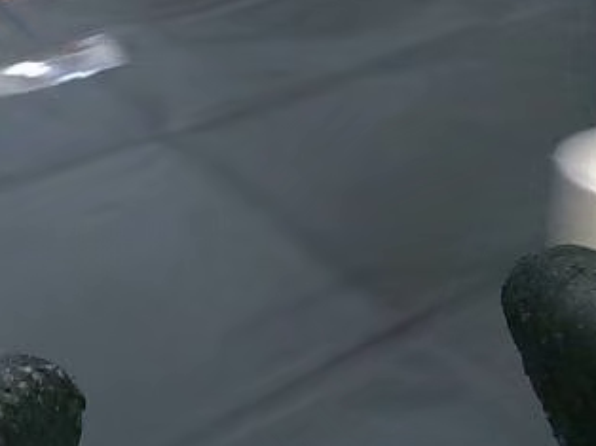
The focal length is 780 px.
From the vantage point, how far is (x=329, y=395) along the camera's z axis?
0.779 ft

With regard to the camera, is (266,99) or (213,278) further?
(266,99)

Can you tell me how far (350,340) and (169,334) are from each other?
63 mm

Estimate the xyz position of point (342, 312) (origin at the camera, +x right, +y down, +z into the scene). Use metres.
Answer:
(0.016, 0.031, 0.270)

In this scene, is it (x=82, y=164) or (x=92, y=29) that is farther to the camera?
(x=92, y=29)

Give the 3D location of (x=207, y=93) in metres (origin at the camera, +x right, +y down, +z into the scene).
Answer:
(-0.050, -0.071, 0.441)

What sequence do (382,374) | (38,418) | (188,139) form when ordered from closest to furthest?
(38,418), (382,374), (188,139)

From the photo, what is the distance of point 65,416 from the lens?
0.303 feet

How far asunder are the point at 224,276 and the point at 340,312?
51 mm

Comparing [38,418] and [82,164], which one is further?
[82,164]

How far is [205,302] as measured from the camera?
283mm

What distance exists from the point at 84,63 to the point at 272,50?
0.120 metres

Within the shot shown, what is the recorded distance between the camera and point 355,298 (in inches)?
10.83

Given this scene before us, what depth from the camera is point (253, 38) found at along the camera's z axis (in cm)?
50.8

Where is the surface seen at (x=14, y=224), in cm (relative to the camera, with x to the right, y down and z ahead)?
(-12.5, 0.1, 34.1)

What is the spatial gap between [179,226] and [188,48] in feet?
0.690

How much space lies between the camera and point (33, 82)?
18.98 inches

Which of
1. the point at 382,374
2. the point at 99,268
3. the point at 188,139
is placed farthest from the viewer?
the point at 188,139

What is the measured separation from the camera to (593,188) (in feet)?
0.945

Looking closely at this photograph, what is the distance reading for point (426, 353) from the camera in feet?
0.814

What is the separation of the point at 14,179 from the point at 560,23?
1.056 feet

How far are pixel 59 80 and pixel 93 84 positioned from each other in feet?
0.082

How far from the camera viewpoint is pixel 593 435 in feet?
0.265
